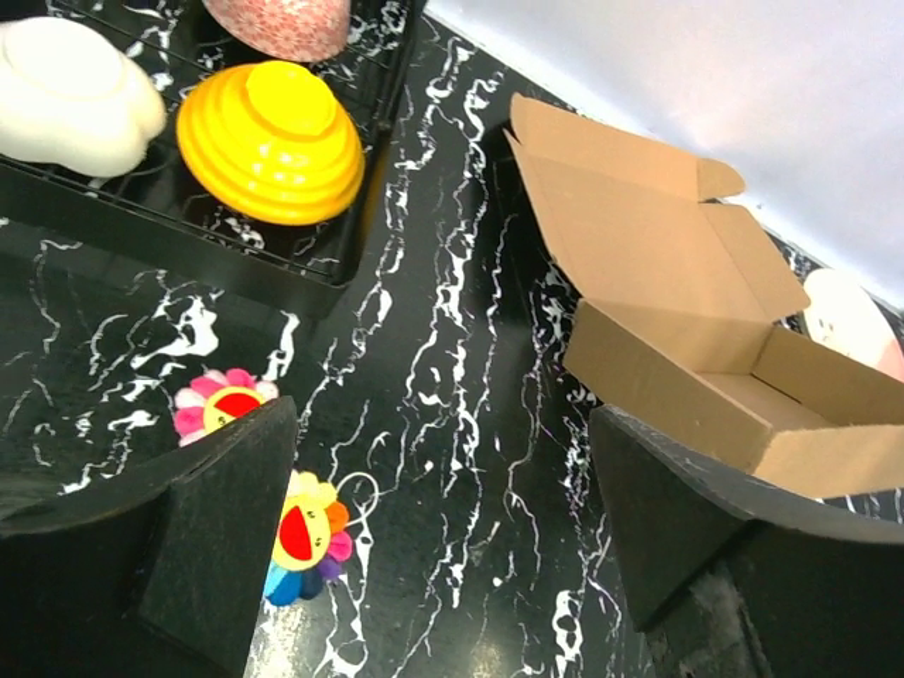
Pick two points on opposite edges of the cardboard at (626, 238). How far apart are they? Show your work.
True size ≈ 42.4 cm
Edges: (515, 95), (828, 496)
Size in pixels = sqrt((828 - 515)^2 + (496 - 95)^2) = 509 px
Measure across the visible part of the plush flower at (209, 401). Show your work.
True size ≈ 5.1 cm
Edges: (174, 421), (253, 377)
Size in pixels = sqrt((253 - 174)^2 + (421 - 377)^2) = 90 px
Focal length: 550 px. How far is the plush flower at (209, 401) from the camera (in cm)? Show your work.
Depth = focal length * true size / size in pixels = 550 * 5.1 / 90 = 31.2 cm
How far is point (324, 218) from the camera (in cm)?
37.5
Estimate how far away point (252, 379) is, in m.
0.337
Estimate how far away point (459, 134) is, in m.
0.513
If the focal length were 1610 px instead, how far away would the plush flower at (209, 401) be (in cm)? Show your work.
Depth = focal length * true size / size in pixels = 1610 * 5.1 / 90 = 91.2 cm
